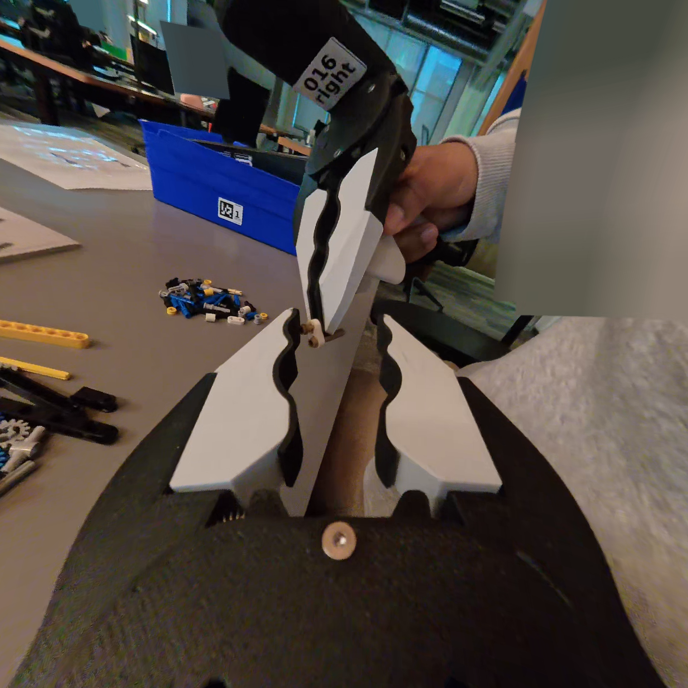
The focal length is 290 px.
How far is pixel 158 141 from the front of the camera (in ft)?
1.352

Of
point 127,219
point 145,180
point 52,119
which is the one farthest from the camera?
point 52,119

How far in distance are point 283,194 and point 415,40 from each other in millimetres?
6385

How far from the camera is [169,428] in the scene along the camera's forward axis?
7.5 cm

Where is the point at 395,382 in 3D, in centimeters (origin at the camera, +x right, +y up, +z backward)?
(1.8, -1.3, -10.1)

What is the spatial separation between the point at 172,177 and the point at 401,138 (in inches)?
17.24

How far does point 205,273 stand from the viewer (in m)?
0.339

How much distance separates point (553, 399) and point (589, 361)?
0.030m

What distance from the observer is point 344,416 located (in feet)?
0.815

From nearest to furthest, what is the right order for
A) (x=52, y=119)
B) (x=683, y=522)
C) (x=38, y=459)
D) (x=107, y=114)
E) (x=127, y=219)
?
1. (x=683, y=522)
2. (x=38, y=459)
3. (x=127, y=219)
4. (x=52, y=119)
5. (x=107, y=114)

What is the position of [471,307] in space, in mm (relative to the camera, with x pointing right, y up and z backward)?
(1264, 358, -2873)

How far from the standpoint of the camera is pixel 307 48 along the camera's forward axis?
15.8 centimetres

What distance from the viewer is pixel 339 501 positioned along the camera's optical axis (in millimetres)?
185

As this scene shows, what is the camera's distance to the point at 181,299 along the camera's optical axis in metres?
0.275

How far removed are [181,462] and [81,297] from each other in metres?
0.261

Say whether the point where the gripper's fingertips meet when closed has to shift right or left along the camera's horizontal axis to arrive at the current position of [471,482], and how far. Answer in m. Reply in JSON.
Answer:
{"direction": "right", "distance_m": 0.028}

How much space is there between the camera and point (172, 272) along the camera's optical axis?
31.7 centimetres

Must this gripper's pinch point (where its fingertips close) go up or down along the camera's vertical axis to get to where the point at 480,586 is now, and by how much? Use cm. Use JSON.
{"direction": "down", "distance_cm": 5.2}

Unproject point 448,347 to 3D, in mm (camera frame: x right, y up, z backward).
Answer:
(141, -5, -392)

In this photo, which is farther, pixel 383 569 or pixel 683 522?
pixel 683 522

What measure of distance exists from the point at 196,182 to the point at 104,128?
482.2 centimetres

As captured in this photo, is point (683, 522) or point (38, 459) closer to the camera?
point (683, 522)

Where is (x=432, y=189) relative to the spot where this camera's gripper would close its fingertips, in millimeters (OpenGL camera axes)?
(56, 84, -30)

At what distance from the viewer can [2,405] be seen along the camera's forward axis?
0.492 feet

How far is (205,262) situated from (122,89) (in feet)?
7.428

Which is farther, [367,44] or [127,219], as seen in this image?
[127,219]

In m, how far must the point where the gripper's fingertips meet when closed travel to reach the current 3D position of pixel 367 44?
0.161
